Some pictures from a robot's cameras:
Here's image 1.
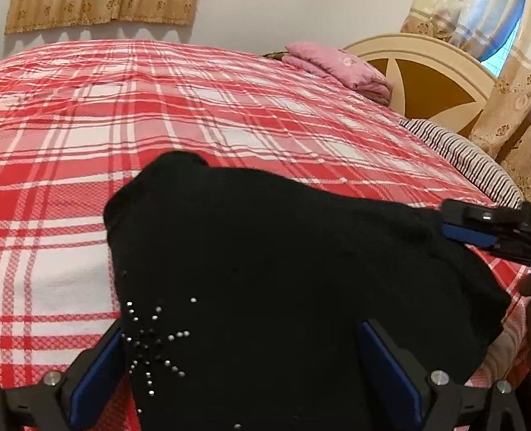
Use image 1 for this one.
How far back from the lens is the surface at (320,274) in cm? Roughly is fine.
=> Somewhere near 13 cm.
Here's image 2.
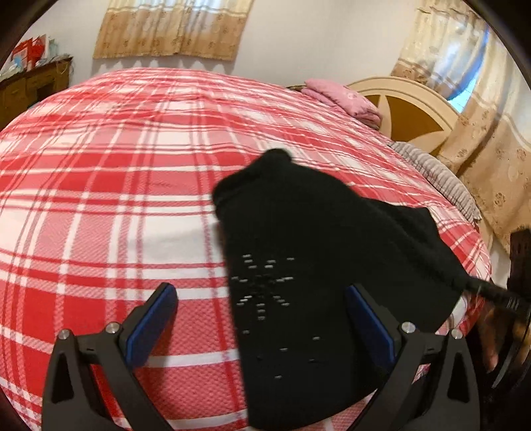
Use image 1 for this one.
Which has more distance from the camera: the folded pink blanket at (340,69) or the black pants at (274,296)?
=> The folded pink blanket is farther.
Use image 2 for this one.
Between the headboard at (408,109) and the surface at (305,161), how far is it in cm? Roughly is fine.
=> Just about 138 cm.
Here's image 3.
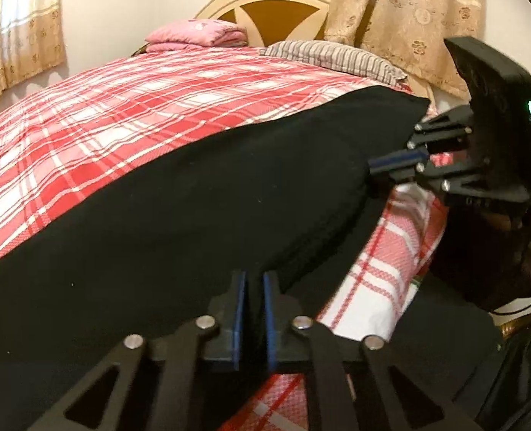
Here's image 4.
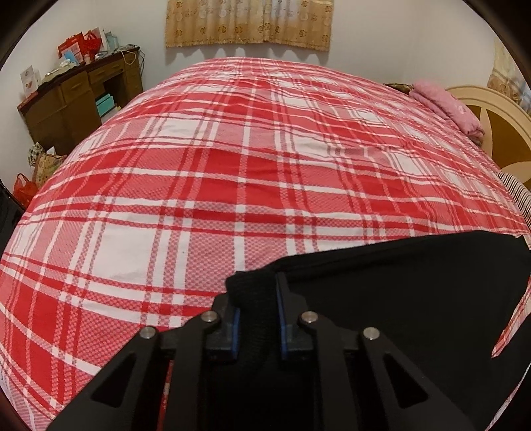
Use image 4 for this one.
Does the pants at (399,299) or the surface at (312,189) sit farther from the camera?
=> The surface at (312,189) is more distant.
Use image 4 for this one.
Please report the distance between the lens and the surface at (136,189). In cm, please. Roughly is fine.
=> Somewhere near 14 cm.
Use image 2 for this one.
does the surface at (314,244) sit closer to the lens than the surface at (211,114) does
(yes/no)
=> Yes
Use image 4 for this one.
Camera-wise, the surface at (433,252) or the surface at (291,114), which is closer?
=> The surface at (433,252) is closer.
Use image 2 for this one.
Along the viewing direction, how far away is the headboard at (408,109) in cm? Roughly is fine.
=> About 95 cm.
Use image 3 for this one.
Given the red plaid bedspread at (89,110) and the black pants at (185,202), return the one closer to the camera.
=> It's the black pants.
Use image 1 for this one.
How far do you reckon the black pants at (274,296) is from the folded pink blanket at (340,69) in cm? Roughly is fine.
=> It's about 132 cm.
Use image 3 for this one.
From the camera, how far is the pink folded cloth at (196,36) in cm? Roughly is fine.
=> Estimated at 93 cm.
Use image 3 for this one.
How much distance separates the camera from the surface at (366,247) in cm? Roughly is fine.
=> Its depth is about 16 cm.
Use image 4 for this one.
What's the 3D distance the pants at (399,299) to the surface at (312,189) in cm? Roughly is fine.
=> 12 cm
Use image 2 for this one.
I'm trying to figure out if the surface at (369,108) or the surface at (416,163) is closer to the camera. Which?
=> That's the surface at (416,163).
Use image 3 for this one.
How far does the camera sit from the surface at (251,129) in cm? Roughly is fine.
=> Close to 24 cm.
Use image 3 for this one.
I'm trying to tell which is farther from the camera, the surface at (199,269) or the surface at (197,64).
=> Farther: the surface at (197,64)
